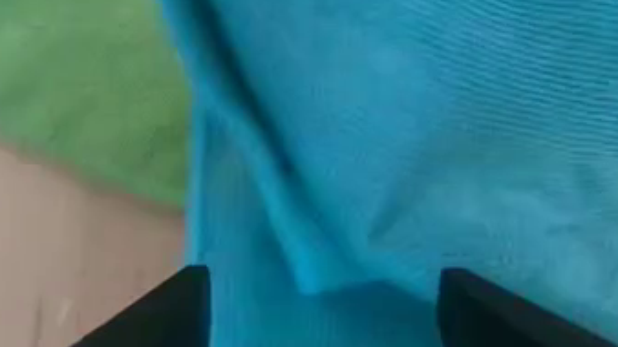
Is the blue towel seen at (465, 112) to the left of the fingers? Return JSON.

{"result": false}

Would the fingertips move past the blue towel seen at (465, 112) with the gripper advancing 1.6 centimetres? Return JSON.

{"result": false}

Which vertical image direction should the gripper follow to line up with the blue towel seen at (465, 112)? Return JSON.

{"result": "up"}

